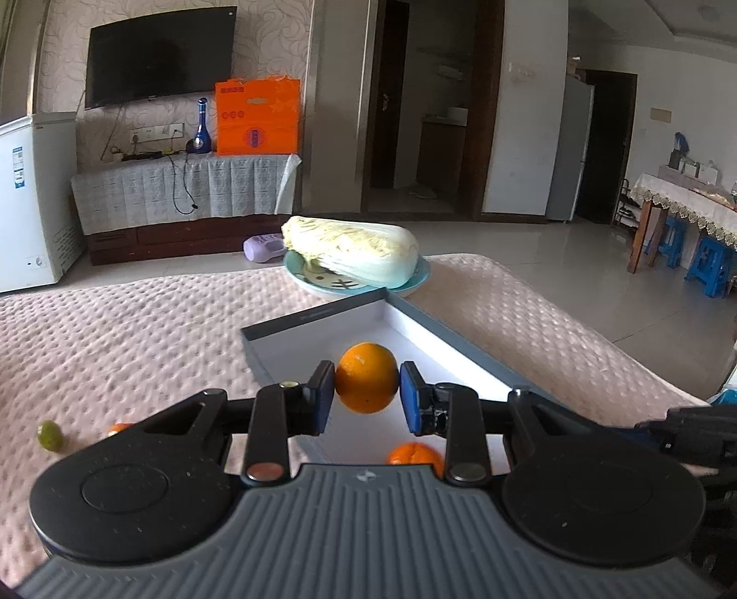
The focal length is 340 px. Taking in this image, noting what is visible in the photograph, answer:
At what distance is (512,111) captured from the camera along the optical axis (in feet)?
7.536

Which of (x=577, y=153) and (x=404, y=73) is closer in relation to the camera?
(x=577, y=153)

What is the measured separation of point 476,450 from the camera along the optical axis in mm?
66

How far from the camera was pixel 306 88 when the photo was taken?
1788 millimetres

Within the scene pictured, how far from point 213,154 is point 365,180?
1018mm

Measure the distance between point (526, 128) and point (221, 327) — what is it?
2.875 m

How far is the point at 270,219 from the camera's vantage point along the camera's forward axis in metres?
1.709

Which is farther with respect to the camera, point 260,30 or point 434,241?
point 434,241

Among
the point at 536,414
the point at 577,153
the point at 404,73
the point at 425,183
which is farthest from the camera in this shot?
the point at 425,183

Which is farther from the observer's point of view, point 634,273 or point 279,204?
point 634,273

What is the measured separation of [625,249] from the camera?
2.659m

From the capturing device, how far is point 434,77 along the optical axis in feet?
10.165

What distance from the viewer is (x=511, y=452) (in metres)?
0.085

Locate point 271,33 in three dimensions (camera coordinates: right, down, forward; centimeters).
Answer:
(-57.5, -151.9, 157.2)

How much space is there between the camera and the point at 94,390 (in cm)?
24.9

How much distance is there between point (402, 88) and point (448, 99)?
1.796 ft

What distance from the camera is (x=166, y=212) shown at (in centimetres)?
148.3

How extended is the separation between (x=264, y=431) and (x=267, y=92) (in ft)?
5.476

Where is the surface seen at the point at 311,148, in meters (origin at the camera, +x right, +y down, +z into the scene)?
(-0.346, -0.862, 1.966)

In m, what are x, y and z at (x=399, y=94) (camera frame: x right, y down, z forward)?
(0.326, -1.989, 3.117)

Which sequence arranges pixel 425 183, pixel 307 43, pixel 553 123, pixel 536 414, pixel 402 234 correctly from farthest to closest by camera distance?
pixel 425 183 > pixel 553 123 > pixel 307 43 > pixel 402 234 > pixel 536 414

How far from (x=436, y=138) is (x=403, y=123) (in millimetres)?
401

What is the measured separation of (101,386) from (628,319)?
2141 millimetres
